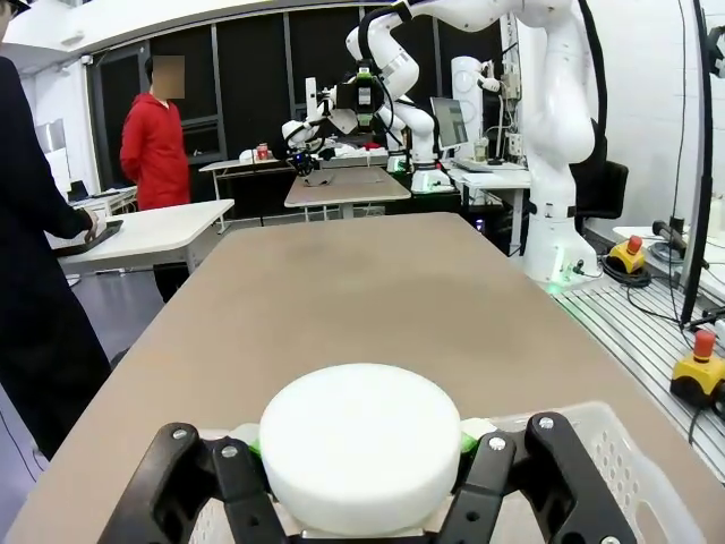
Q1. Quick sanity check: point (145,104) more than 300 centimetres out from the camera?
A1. No.

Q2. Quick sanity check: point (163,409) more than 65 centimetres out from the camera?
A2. No.

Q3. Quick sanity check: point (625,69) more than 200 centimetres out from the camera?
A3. Yes.

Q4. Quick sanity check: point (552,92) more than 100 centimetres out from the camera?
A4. No.

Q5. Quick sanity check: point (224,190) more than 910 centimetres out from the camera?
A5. No.

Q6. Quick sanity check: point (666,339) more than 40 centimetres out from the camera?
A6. Yes.

